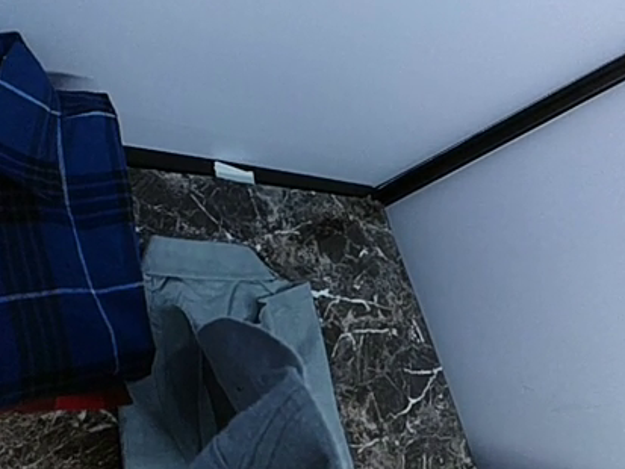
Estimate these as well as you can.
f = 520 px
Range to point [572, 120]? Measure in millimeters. It's roughly 751 mm from the lens.
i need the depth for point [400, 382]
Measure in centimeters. Around 68.8 cm.
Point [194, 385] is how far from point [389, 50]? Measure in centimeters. 37.6 cm
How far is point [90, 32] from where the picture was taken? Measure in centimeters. It's about 34.5 cm away.
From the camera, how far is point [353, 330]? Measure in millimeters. 657 mm, roughly.
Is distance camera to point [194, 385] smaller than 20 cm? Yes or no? no
